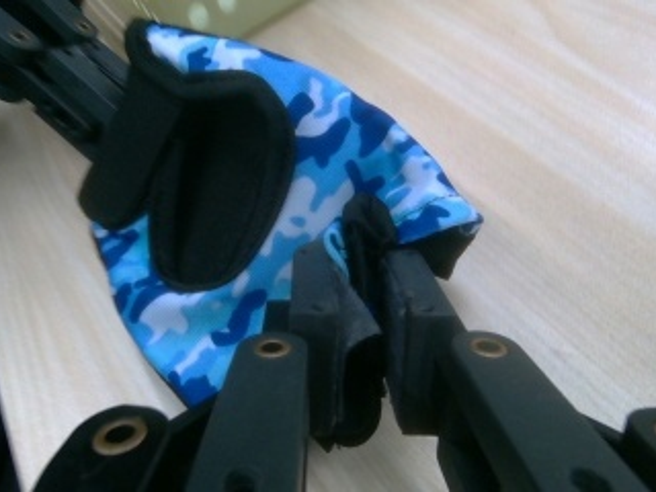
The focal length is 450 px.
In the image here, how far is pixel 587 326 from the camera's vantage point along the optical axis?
124 millimetres

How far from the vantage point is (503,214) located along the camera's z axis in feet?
0.480

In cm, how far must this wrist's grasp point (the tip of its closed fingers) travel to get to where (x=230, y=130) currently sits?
4.7

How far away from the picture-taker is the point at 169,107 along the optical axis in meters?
0.111

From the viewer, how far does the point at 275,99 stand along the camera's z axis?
0.104 metres

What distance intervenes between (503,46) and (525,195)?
76 millimetres

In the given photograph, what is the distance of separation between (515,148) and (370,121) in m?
0.089

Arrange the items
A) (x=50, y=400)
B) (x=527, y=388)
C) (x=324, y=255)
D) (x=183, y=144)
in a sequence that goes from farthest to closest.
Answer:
(x=50, y=400), (x=183, y=144), (x=324, y=255), (x=527, y=388)

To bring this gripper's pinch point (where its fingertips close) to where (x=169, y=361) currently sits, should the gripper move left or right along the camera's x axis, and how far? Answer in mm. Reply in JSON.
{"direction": "left", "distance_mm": 47}

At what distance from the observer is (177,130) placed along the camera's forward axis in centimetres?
11.3

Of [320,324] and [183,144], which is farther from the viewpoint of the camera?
[183,144]

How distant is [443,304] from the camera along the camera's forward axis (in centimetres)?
7.3

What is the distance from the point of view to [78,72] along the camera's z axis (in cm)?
12.5

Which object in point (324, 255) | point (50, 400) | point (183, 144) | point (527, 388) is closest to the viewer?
point (527, 388)

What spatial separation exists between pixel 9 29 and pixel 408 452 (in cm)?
15.7

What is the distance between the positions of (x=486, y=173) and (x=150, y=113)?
0.109 metres

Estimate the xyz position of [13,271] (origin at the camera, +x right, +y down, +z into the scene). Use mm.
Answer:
(-122, 10, 168)

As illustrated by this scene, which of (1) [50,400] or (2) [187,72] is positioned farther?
(1) [50,400]

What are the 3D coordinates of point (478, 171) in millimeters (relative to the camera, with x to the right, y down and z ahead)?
(52, -26, 156)

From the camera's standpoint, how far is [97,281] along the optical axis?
0.519 ft

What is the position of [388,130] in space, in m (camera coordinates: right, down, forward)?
(0.012, -0.024, 0.091)

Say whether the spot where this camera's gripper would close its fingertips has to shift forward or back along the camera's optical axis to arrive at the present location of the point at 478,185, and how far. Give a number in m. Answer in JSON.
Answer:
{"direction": "forward", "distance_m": 0.040}

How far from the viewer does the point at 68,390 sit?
13.9cm

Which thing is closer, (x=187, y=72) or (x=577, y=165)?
(x=187, y=72)

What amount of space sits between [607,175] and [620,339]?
5.6 cm

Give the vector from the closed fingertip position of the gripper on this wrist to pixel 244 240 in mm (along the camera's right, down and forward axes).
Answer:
(-27, -8, 5)

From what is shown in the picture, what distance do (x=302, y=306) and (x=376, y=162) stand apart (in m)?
0.036
